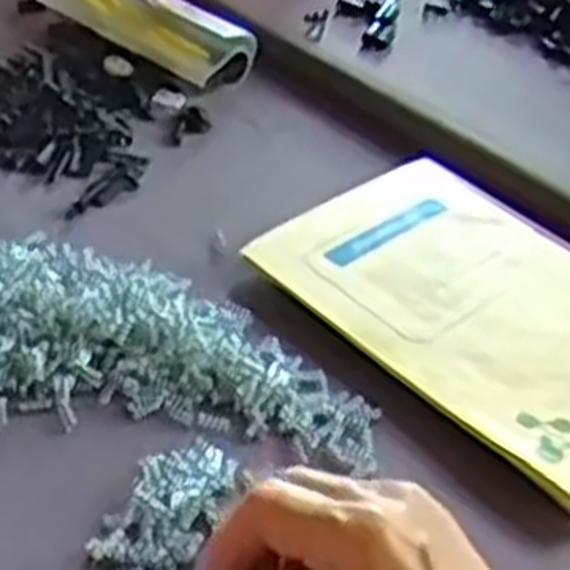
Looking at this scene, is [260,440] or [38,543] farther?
[260,440]

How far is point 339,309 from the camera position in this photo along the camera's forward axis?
0.528 m

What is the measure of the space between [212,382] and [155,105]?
0.241 m

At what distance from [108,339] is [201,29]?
11.20 inches

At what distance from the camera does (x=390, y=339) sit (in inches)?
20.31

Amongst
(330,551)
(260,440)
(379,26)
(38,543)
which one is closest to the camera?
(330,551)

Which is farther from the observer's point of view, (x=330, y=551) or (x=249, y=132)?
(x=249, y=132)

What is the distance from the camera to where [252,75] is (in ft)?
2.353

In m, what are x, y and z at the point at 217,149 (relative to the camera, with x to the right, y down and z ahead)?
(-0.039, -0.078, 0.652)

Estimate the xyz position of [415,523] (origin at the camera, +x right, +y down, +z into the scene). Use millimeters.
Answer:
(41, 75, 371)

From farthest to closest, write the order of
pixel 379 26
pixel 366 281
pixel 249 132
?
pixel 379 26 → pixel 249 132 → pixel 366 281

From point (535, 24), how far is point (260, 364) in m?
0.379

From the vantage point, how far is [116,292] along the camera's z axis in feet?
1.688

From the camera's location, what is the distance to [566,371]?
19.79 inches

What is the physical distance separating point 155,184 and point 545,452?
0.254 meters

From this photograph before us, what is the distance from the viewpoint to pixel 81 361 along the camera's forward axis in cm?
49.0

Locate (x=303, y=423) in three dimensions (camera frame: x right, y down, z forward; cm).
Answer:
(0.7, 5.7, 48.4)

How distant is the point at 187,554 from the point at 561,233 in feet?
0.895

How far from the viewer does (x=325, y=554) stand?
1.200ft

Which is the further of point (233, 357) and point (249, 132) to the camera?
point (249, 132)

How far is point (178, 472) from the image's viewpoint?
0.452 meters

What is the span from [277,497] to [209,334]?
139 millimetres

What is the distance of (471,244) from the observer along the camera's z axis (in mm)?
575
